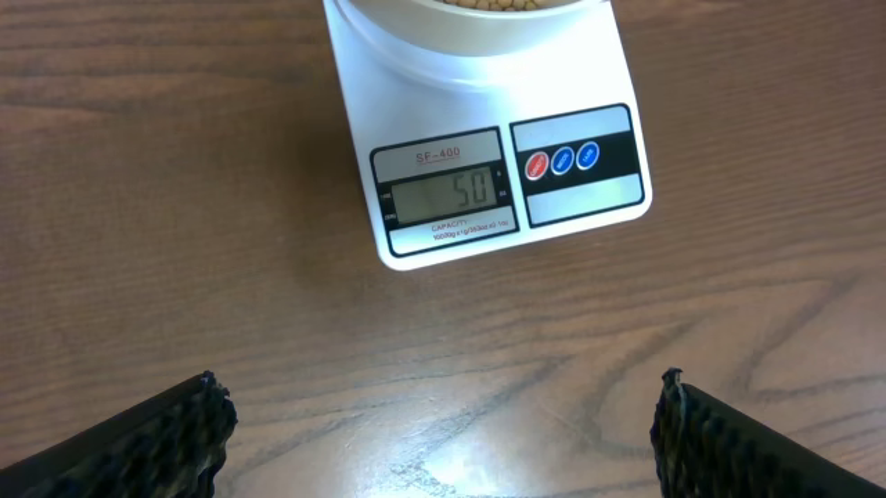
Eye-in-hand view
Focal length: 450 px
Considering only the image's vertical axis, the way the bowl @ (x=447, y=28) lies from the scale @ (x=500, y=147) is up.
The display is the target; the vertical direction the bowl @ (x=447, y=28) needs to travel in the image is down.
